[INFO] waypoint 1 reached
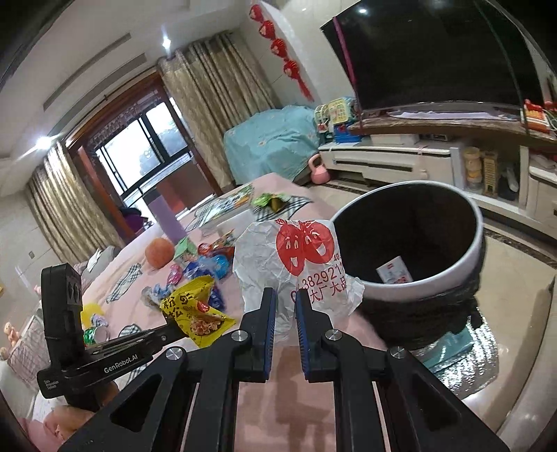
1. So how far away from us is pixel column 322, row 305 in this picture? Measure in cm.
13.7 cm.
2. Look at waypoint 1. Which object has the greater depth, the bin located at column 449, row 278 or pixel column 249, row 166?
Pixel column 249, row 166.
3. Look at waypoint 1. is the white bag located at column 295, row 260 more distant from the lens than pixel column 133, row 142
No.
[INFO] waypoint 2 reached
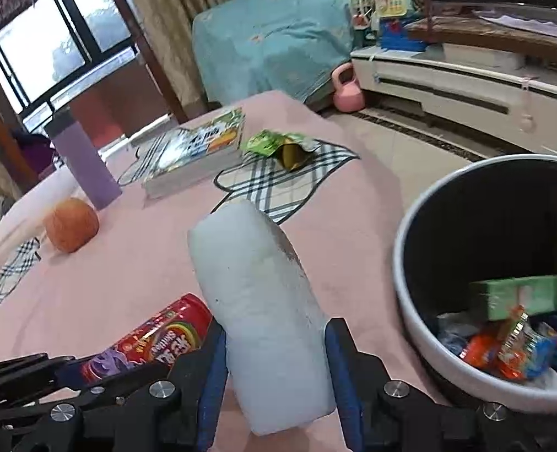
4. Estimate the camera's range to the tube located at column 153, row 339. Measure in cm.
18.0 cm.
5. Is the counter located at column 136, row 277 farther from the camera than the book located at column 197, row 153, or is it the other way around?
The book.
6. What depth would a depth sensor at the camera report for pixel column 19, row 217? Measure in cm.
146.5 cm.
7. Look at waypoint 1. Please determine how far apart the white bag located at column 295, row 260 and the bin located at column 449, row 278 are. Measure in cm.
13.3 cm.
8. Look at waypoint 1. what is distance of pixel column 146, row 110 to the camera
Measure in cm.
278.6 cm.
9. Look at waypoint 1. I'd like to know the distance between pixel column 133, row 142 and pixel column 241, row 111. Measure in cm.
246.2 cm.
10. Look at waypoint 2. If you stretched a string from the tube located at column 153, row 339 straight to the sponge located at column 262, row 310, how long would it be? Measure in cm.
11.1 cm.
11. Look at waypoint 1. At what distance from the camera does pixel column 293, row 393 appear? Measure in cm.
15.0 cm.
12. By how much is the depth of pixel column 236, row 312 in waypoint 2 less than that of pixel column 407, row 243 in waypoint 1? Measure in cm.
21.8 cm.
